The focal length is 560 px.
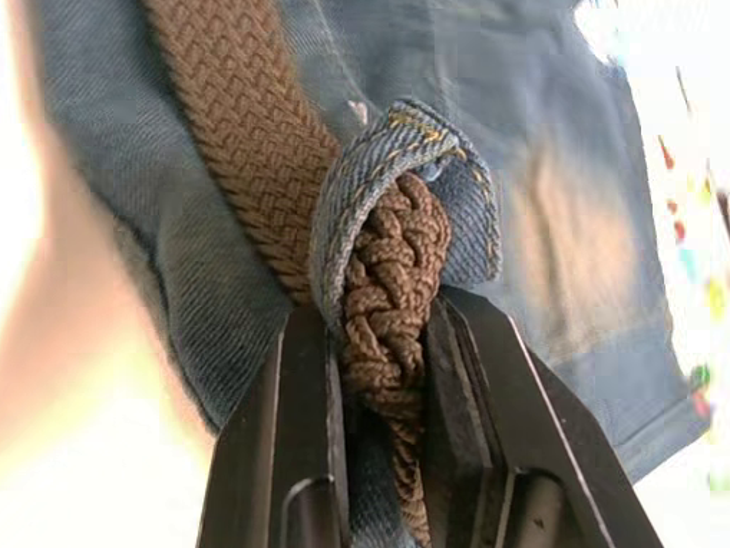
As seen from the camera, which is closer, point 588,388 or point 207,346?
point 207,346

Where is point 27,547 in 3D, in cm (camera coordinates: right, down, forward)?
(-6.3, 5.1, 9.9)

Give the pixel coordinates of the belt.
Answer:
[386,297]

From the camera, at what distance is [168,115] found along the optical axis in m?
0.115

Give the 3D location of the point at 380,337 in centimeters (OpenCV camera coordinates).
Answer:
(0.2, 0.8, 7.3)

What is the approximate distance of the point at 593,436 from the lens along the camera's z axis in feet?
0.207

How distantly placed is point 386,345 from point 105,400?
0.227 ft

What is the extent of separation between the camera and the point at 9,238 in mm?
106

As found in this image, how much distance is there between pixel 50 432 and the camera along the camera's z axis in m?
0.105

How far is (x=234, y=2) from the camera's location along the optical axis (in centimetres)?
12.1

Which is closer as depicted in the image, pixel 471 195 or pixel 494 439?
pixel 494 439

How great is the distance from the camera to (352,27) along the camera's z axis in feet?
0.576

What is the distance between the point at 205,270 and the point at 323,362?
4.7cm

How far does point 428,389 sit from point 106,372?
7.3cm

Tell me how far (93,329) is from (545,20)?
285 millimetres

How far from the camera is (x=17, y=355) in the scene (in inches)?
4.08

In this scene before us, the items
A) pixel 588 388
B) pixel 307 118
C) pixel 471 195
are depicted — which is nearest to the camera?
pixel 471 195

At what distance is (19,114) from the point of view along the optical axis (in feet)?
0.361
